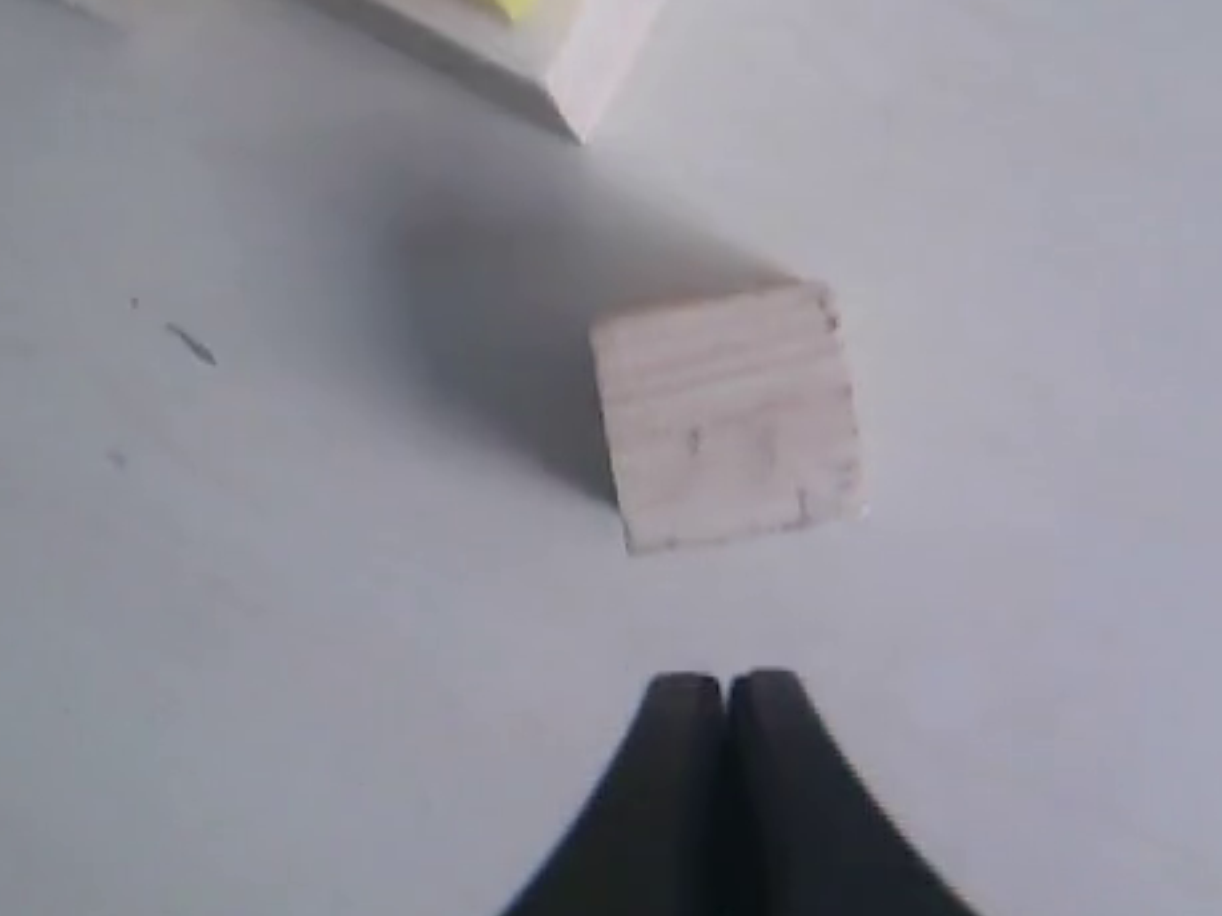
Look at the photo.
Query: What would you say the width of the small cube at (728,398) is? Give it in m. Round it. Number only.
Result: 0.05
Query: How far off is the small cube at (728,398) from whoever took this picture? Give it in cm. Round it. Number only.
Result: 26
